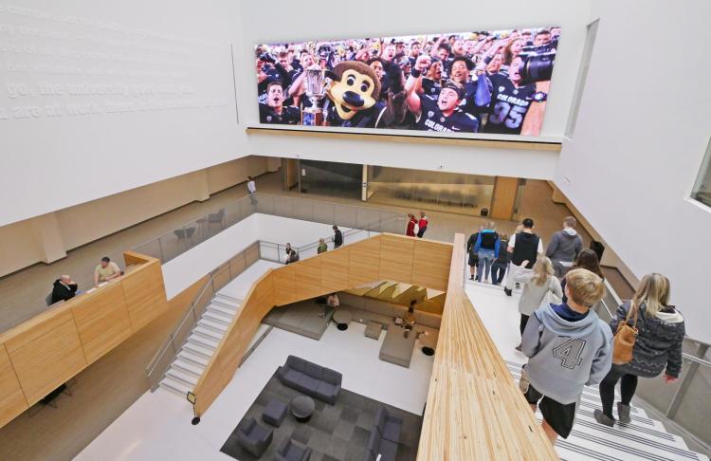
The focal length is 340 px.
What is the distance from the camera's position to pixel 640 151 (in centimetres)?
577

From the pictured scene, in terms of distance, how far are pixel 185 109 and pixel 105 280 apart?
7.02 m

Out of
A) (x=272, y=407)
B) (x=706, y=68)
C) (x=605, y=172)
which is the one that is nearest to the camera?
(x=706, y=68)

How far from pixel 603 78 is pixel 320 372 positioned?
10919 mm

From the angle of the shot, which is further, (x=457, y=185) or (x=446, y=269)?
(x=457, y=185)

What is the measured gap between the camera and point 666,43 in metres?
5.25

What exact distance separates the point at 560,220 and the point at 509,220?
86.7 inches

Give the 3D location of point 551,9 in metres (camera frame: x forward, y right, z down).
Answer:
(10.59, 6.06, -6.86)

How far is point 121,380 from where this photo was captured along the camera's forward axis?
974cm

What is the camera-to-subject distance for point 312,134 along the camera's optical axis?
47.7 feet

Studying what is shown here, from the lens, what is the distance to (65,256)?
11.9 meters

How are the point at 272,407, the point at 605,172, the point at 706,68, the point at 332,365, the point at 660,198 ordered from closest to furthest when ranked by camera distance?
the point at 706,68 < the point at 660,198 < the point at 605,172 < the point at 272,407 < the point at 332,365

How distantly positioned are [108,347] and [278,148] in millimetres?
10238

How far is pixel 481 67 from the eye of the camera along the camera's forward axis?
11.7 m

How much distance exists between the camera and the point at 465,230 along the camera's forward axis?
14.0 meters

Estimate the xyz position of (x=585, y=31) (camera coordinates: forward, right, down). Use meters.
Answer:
(10.36, 6.96, -6.01)

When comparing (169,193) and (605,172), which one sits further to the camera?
(169,193)

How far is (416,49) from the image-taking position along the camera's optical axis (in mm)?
12203

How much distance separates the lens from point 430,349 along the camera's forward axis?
12344 mm

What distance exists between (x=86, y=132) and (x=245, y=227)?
6.31 m

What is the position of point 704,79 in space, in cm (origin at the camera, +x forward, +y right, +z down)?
(439, 448, -194)

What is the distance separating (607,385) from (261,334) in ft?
36.7

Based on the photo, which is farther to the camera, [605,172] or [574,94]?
[574,94]
